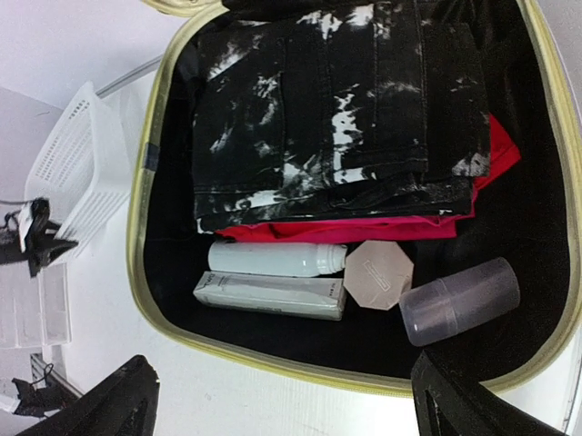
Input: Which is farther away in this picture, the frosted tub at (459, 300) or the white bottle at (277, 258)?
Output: the white bottle
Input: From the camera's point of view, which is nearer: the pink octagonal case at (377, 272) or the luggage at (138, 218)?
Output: the pink octagonal case
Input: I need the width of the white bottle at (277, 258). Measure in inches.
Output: about 1.3 in
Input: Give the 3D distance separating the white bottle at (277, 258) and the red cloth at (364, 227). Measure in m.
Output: about 0.096 m
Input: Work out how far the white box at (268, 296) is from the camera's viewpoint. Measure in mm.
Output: about 300 mm
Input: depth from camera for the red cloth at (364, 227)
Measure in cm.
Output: about 26.4 cm
